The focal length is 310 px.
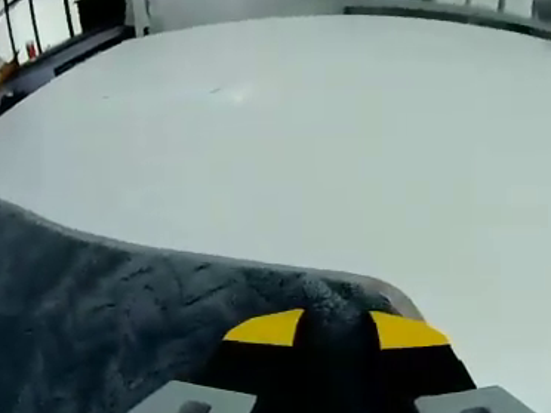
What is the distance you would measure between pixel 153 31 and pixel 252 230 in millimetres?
2658

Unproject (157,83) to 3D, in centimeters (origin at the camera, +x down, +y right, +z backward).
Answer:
(-17.5, -18.0, -42.0)

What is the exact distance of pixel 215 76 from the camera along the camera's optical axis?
40.3 centimetres

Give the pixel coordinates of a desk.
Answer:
[89,51]

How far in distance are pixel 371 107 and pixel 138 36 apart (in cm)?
249.5

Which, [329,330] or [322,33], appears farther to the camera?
[322,33]

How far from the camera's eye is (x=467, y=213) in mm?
159

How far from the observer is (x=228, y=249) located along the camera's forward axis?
168 millimetres

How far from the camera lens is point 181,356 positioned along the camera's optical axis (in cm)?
12.0

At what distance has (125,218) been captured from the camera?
7.81 inches

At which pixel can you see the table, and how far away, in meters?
(504,172), 0.179 meters

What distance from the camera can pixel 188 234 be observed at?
18.0cm

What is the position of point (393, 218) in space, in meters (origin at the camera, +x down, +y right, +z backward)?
(0.007, 0.065, -0.167)

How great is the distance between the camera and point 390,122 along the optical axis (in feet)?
0.818

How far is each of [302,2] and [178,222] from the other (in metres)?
2.451

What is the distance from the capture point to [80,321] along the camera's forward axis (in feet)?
0.440

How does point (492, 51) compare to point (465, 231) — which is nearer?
point (465, 231)

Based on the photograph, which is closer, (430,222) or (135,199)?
(430,222)

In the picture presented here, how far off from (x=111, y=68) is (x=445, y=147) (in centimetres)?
68.2
